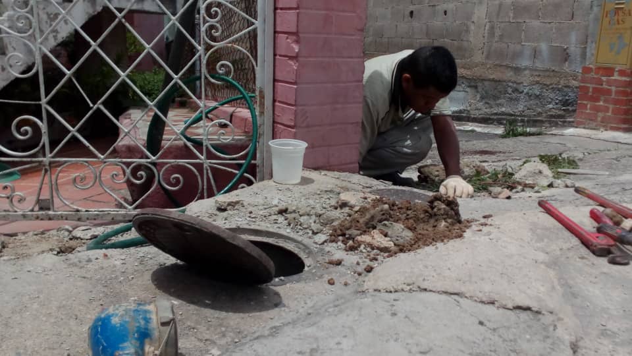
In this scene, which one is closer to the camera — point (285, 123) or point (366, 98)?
point (285, 123)

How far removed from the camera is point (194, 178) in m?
3.32

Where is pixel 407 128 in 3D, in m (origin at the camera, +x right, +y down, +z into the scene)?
(0.64, -0.34, 3.74)

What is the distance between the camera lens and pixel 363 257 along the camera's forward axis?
2.10m

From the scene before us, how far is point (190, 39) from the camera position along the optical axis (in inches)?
107

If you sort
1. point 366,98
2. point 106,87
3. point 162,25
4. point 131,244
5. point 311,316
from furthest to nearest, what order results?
point 162,25
point 106,87
point 366,98
point 131,244
point 311,316

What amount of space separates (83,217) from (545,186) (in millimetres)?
2581

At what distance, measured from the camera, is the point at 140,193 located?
3529mm

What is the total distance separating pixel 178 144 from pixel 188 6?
80cm

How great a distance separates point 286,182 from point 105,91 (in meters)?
4.73

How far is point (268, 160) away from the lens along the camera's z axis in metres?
2.91

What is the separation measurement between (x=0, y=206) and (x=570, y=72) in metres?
6.32

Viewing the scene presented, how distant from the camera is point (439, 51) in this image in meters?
3.04

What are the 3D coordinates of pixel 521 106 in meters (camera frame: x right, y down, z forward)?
(2.83, -0.98, 7.39)

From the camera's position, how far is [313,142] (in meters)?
2.88

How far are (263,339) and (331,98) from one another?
5.29 ft

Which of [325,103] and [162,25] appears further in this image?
[162,25]

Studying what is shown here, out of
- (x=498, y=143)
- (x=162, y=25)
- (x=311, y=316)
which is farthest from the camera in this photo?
(x=162, y=25)

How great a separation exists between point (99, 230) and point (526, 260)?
2112 mm

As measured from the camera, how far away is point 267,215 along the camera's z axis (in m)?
2.46

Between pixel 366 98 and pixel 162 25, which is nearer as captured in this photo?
pixel 366 98

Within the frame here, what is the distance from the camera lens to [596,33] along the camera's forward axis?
225 inches

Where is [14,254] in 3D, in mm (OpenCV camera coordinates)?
(-1401, 357, 2502)
